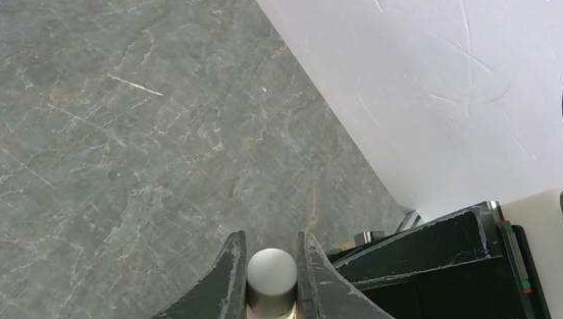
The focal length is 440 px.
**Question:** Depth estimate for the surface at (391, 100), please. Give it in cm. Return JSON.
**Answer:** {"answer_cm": 81.1}

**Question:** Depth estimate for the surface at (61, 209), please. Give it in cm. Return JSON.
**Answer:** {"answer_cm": 40.0}

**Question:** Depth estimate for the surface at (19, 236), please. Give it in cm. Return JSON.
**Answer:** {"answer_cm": 36.5}

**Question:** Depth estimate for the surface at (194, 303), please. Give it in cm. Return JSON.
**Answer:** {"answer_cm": 8.5}

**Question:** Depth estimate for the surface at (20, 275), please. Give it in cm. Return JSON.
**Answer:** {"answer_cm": 35.1}

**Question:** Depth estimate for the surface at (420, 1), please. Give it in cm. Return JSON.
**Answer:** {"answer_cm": 73.6}

